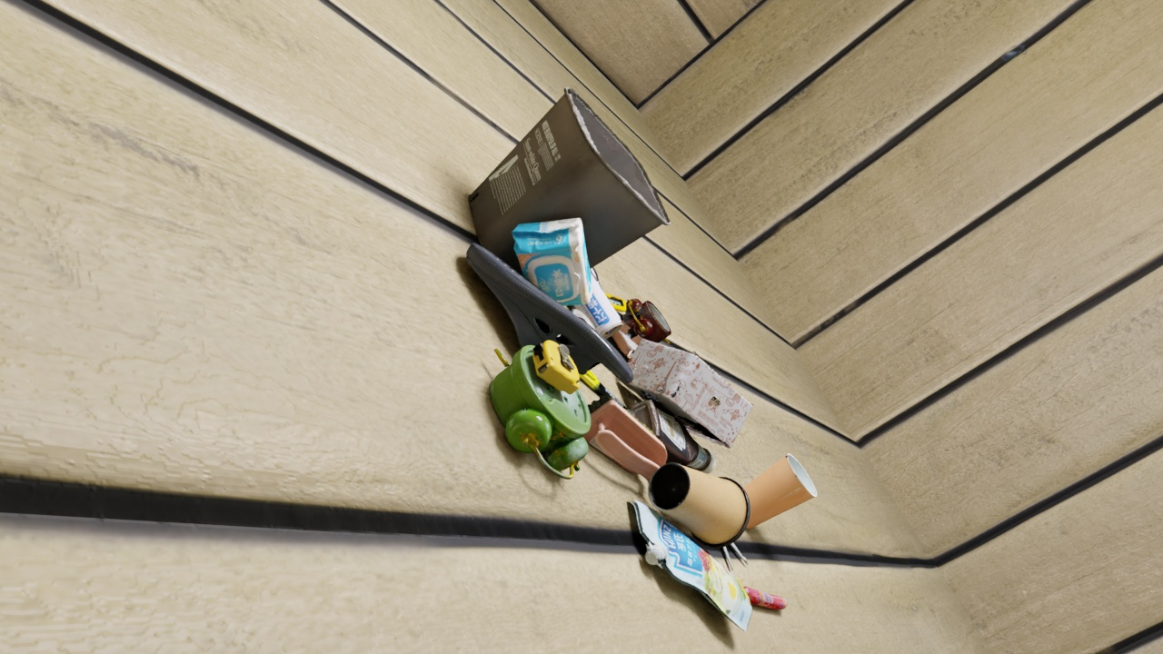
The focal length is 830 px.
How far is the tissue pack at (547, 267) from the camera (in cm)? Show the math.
Edge pixels: (565, 219), (565, 306)
Physical span across the line of sight ≈ 11.7 cm
Apparent span = 306 − 219 = 87 px
Distance = focal length × physical span ÷ apparent span = 830 × 11.7 ÷ 87 = 111.6 cm
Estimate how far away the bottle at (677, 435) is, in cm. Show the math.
Edge pixels: (640, 401), (709, 471)
Physical span across the line of sight ≈ 14.6 cm
Apparent span = √((709 − 640)² + (471 − 401)²) = 98 px
Distance = focal length × physical span ÷ apparent span = 830 × 14.6 ÷ 98 = 123.7 cm
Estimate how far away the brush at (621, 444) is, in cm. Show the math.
Edge pixels: (593, 403), (664, 464)
Physical span across the line of sight ≈ 11.7 cm
Apparent span = √((664 − 593)² + (464 − 403)²) = 94 px
Distance = focal length × physical span ÷ apparent span = 830 × 11.7 ÷ 94 = 103.3 cm
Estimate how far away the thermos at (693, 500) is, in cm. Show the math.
Edge pixels: (648, 490), (749, 518)
Physical span across the line of sight ≈ 13.2 cm
Apparent span = √((749 − 648)² + (518 − 490)²) = 105 px
Distance = focal length × physical span ÷ apparent span = 830 × 13.2 ÷ 105 = 104.3 cm
